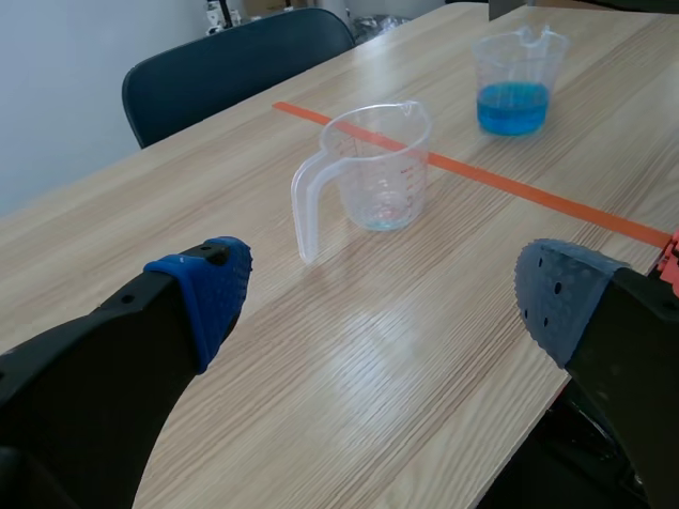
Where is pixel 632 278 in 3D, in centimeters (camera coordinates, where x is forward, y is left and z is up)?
(8.2, -5.8, -0.5)

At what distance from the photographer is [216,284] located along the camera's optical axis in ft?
0.348

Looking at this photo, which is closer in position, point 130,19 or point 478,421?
point 478,421

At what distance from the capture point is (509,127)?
0.468m

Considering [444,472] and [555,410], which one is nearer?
[444,472]

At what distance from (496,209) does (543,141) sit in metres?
0.134

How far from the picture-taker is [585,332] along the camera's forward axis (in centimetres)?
9.1

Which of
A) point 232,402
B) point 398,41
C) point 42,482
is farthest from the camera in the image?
point 398,41

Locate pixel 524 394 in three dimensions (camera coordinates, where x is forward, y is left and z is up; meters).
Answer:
(0.258, -0.115, -0.087)

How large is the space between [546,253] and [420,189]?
274 millimetres

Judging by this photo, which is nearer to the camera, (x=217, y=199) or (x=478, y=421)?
(x=478, y=421)

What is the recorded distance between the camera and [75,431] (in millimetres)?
67

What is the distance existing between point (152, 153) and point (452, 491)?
0.565 m

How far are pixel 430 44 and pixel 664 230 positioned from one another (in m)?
0.547

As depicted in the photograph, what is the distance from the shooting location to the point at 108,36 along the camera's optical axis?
167.8 centimetres

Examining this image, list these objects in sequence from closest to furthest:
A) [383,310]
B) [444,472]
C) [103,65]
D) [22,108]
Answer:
[444,472] → [383,310] → [22,108] → [103,65]

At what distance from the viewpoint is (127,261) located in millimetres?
421

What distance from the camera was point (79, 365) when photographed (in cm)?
6.8

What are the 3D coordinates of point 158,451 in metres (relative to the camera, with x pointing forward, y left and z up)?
(0.267, 0.116, -0.127)

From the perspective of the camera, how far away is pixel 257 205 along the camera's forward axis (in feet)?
1.495

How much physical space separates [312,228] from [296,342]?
0.097 metres

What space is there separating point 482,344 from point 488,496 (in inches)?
3.74

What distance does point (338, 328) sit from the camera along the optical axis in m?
0.318
